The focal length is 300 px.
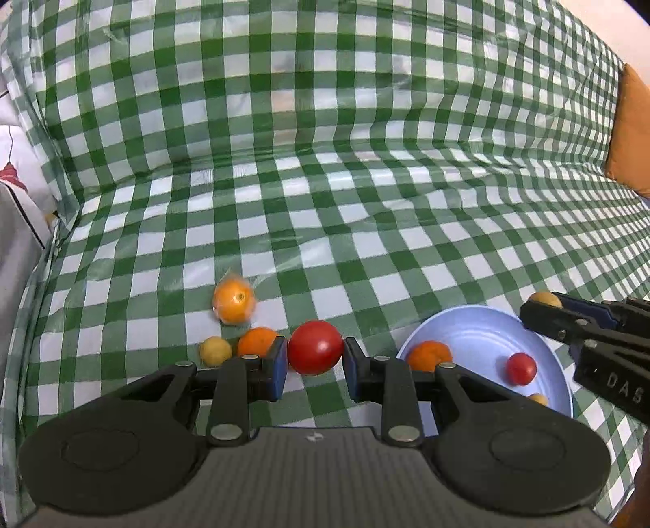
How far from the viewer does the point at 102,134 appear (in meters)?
0.304

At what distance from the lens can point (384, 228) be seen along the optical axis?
0.346 m

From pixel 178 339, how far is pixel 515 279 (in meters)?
0.381

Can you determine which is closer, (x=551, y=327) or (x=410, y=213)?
(x=551, y=327)

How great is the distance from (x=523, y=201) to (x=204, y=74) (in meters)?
0.533

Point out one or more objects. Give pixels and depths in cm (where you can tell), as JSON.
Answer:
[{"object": "small yellow fruit", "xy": [214, 351], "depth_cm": 22.9}, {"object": "small red tomato", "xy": [521, 368], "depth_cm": 22.1}, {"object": "green checked cloth", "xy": [325, 194], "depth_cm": 37.7}, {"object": "pale blue plate", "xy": [479, 330], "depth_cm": 26.1}, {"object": "partly hidden yellow fruit", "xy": [538, 399]}, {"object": "large red tomato", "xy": [316, 346], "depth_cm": 14.3}]

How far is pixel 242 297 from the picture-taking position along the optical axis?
9.67 inches

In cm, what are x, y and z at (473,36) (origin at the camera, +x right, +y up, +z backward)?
(26.8, 40.2, -34.6)

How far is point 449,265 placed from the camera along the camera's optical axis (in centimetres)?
31.8

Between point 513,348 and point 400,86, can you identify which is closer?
point 513,348

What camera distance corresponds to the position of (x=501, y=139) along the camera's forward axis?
0.489m

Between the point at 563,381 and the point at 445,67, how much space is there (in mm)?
477

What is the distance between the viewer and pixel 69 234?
31.2 centimetres

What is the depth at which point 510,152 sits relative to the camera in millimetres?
505

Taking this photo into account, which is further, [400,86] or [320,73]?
[400,86]

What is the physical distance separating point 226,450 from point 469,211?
0.425 metres

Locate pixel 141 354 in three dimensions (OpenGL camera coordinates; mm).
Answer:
(-159, -76, -230)

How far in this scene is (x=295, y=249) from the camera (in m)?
0.317
